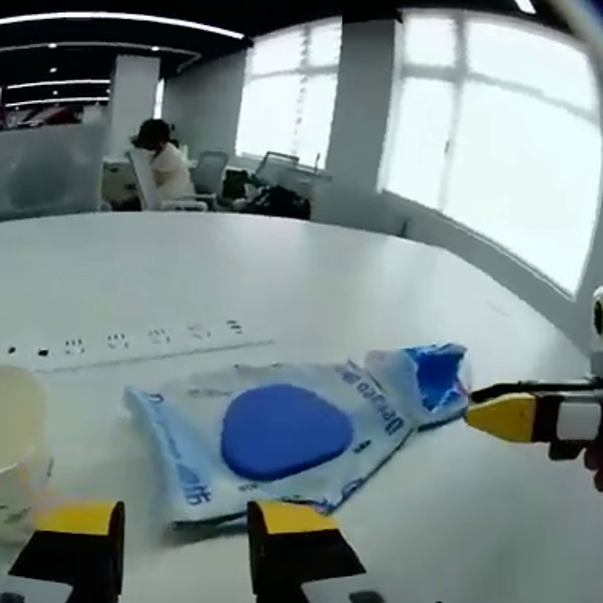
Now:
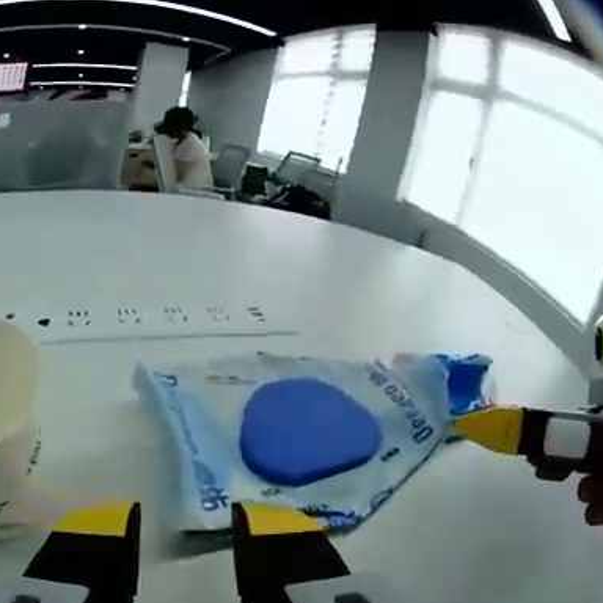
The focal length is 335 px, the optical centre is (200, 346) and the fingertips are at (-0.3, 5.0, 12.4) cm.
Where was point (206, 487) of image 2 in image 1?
[190, 486]
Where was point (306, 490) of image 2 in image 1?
[281, 483]
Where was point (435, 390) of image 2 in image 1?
[405, 383]
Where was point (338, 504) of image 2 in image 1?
[311, 494]
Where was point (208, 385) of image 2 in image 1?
[189, 399]
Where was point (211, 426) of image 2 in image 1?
[193, 434]
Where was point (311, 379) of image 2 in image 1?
[285, 384]
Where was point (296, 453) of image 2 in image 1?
[271, 452]
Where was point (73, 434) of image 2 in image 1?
[76, 450]
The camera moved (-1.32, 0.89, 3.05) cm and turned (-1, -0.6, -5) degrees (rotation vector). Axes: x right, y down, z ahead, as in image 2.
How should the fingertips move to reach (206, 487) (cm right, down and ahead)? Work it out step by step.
Same point in image 1: (190, 486)
Lens distortion: too large to triangulate
Depth by eye ≈ 15.7 cm
Right of the camera ≈ 0.3 cm
Down from the camera ≈ 7.1 cm
Offset = (right, down, depth) - fingertips = (0.3, 7.1, 15.7) - (-0.3, 5.0, 12.4) = (0.6, 2.1, 3.3) cm
Between the fingers? no
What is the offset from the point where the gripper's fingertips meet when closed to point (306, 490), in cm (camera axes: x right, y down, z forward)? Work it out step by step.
Same point in image 1: (281, 483)
Lens distortion: too large to triangulate
Depth by eye ≈ 17.2 cm
Right of the camera ≈ 6.1 cm
Down from the camera ≈ 8.3 cm
Offset = (right, down, depth) - fingertips = (6.1, 8.3, 17.2) - (-0.3, 5.0, 12.4) = (6.4, 3.3, 4.8) cm
Between the fingers? no
